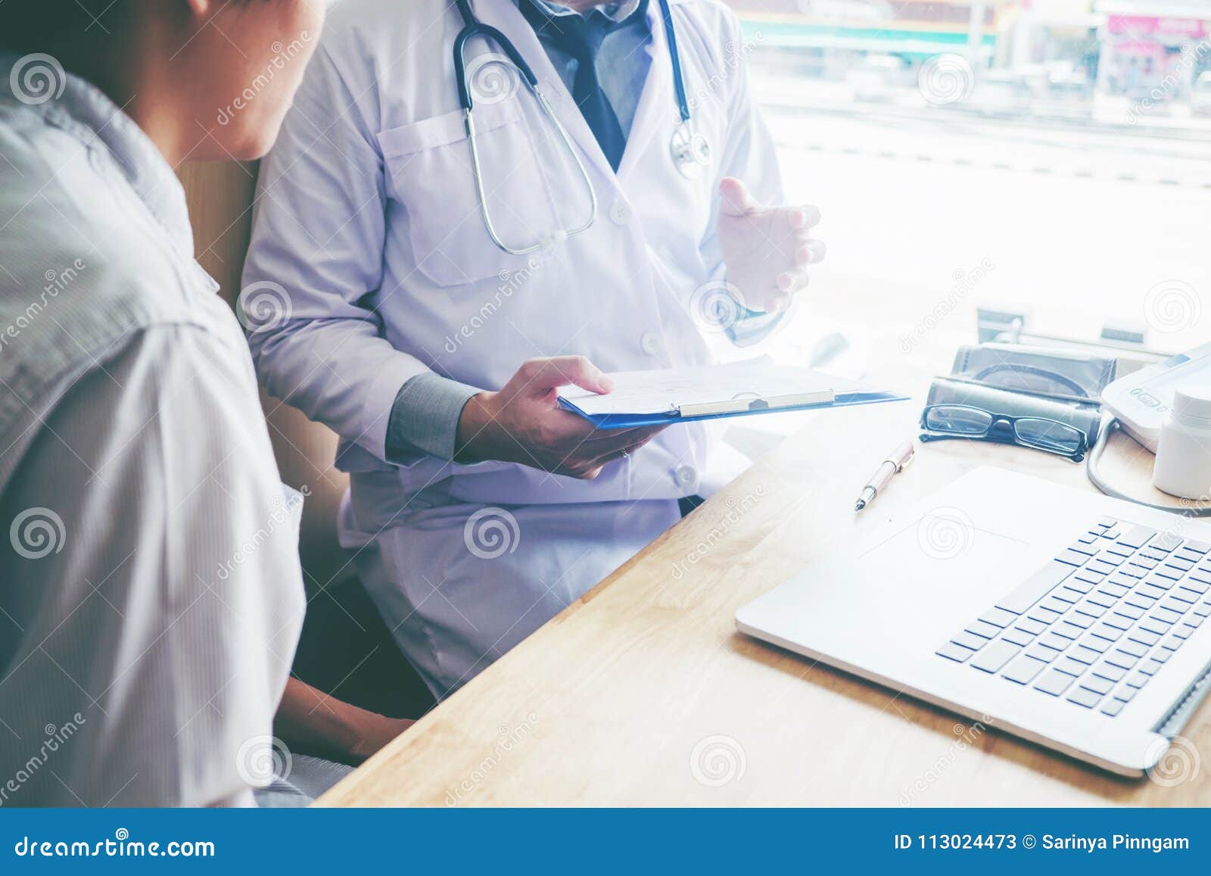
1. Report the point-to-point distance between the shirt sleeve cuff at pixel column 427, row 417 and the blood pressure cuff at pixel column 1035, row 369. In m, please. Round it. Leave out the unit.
0.6
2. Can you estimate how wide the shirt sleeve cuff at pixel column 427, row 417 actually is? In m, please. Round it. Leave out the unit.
0.1
